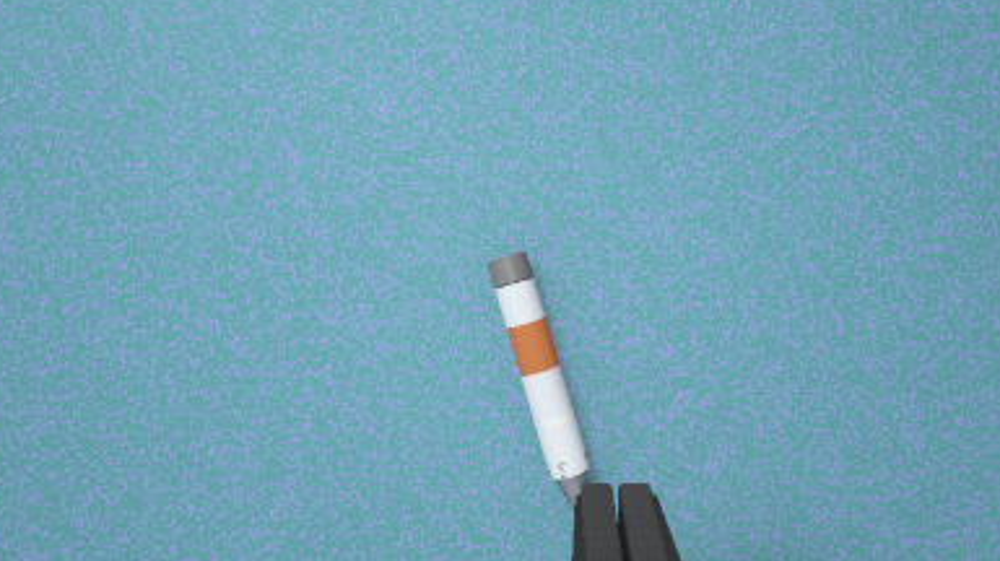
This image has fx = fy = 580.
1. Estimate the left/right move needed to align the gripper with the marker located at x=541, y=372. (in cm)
Left 1.5 cm.
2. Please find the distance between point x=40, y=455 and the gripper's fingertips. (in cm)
Around 25.1 cm.
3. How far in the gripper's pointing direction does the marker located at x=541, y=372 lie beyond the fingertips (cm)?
Around 11.0 cm.
